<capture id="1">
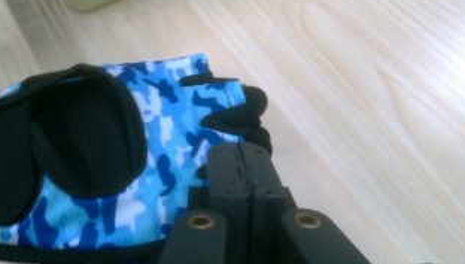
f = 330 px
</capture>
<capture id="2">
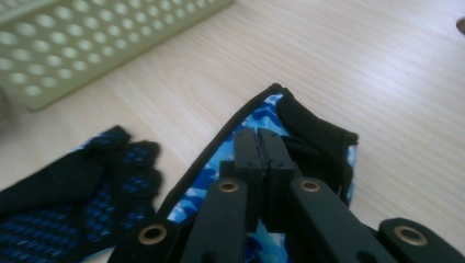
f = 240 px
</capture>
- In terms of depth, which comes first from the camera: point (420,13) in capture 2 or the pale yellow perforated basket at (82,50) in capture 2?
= pale yellow perforated basket at (82,50) in capture 2
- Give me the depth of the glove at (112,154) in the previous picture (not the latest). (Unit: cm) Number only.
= 9.5
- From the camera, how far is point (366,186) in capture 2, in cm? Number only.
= 16.9
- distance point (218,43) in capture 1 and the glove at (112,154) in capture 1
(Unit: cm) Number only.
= 13.9
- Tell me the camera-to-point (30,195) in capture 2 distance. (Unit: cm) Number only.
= 16.9
